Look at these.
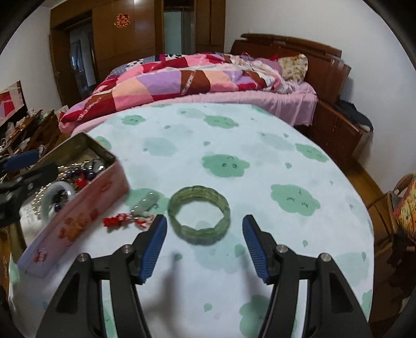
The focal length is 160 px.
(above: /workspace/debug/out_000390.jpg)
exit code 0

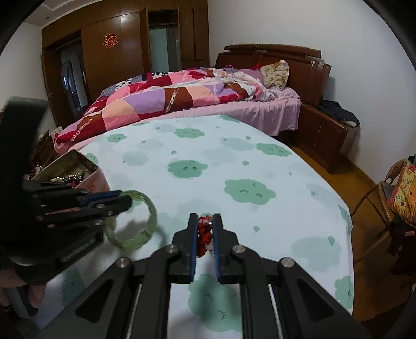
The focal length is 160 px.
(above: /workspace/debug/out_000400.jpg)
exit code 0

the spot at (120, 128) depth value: 39.4 cm
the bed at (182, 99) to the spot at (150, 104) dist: 20.1 cm
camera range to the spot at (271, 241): 15.3 cm
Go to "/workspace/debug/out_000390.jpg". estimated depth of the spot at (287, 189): 18.6 cm
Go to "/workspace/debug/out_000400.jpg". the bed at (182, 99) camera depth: 89.3 cm
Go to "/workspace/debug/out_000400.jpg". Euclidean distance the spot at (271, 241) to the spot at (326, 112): 145.3 cm
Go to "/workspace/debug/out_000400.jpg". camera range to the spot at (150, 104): 82.3 cm
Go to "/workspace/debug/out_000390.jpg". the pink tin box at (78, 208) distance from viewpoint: 12.9 cm
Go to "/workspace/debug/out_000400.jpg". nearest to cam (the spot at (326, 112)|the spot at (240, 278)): the spot at (240, 278)
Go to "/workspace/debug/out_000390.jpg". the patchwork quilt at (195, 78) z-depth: 80.4 cm
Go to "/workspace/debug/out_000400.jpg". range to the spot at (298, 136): 131.6 cm
